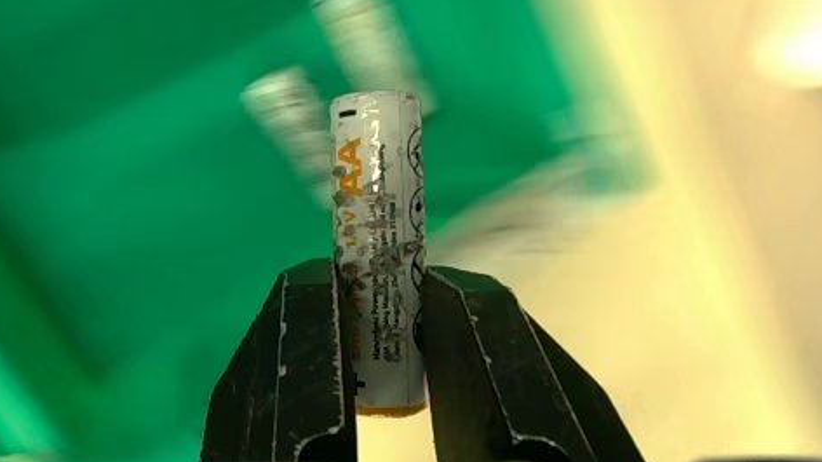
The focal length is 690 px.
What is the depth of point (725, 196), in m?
0.27
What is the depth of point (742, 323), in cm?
28.2
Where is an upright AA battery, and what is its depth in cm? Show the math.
Location: (373, 248)
Opposite edges: (375, 91), (383, 415)
Size in the image = √((383 − 375)² + (415 − 91)²) = 324 px
Actual size ≈ 4.8 cm
Depth = focal length × actual size ÷ size in the image = 690 × 4.8 ÷ 324 = 10.2 cm
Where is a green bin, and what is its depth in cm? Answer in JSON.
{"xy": [44, 255], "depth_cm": 19.7}
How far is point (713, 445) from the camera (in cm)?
28.4
